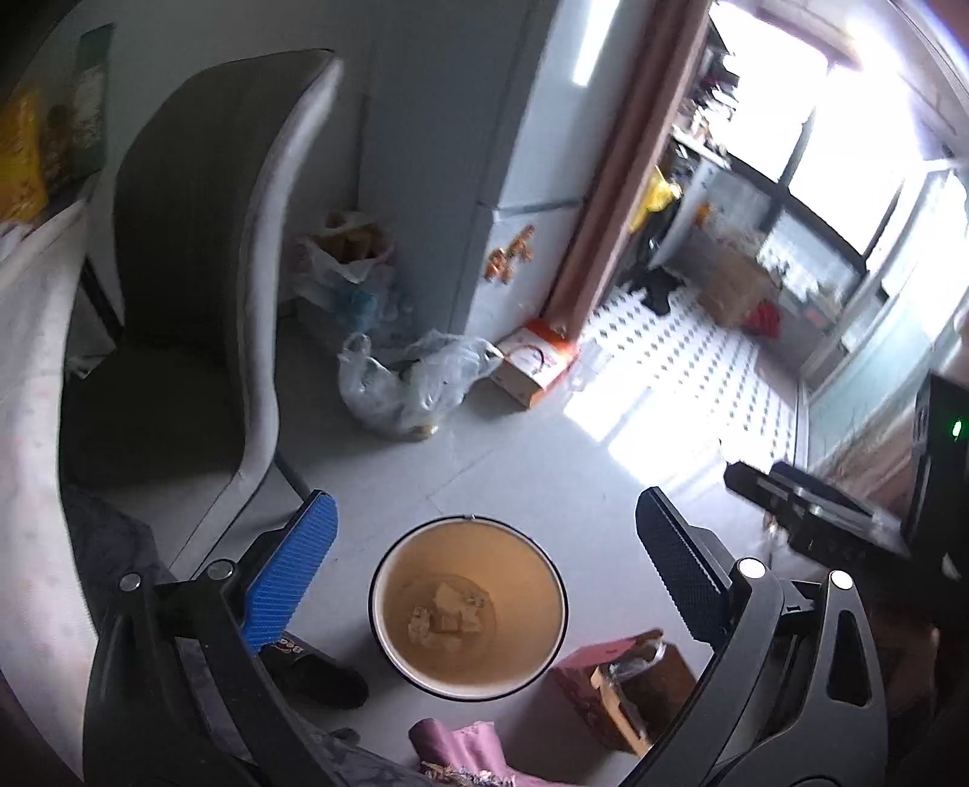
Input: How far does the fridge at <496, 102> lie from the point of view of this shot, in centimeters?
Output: About 58.2 cm.
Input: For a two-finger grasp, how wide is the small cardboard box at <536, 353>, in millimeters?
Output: About 217 mm, judging by the image.
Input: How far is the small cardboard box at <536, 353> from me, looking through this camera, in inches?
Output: Estimated at 46.6 in.
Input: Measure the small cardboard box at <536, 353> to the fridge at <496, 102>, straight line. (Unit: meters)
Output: Roughly 0.769 m in a straight line.
